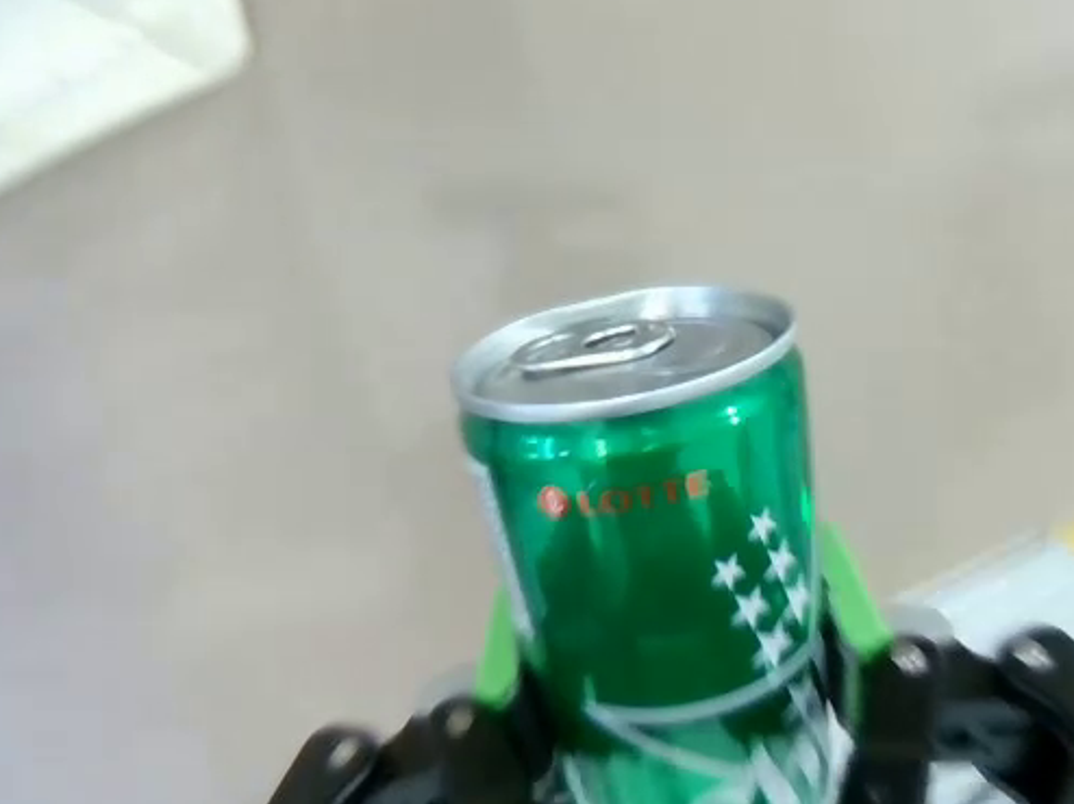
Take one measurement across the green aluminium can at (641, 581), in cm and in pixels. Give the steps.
Real size: about 4.4 cm
Edge pixels: (512, 599), (816, 558)
Size in pixels = sqrt((816 - 512)^2 + (599 - 558)^2) = 307 px
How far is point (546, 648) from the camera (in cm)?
10.7
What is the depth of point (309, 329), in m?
0.302
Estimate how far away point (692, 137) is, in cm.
31.6
